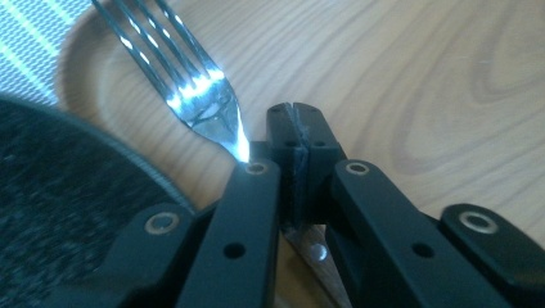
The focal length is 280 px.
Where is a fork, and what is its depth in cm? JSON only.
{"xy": [199, 98], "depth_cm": 10.6}
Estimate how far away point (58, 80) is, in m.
0.095
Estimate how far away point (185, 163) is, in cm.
10.6
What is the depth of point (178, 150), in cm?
10.6
